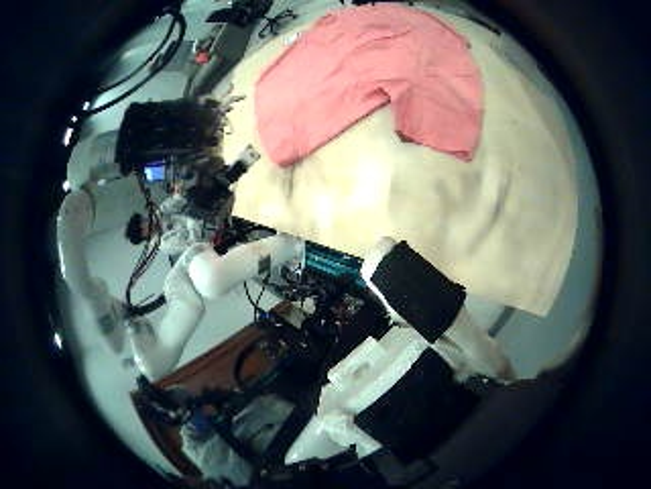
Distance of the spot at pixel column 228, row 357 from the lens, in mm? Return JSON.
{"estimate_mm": 1039}
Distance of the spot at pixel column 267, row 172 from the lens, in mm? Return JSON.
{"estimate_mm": 444}
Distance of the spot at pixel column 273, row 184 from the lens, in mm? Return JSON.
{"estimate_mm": 442}
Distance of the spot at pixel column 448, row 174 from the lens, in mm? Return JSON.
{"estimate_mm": 202}
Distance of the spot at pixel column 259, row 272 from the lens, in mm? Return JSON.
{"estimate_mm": 392}
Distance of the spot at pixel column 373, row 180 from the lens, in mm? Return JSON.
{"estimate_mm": 284}
